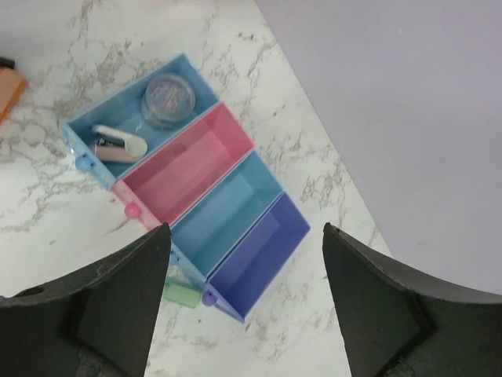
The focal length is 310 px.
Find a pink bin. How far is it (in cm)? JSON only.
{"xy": [168, 184], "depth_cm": 41.6}
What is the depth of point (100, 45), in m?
0.391
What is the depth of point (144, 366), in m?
0.112
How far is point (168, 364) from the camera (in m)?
0.397
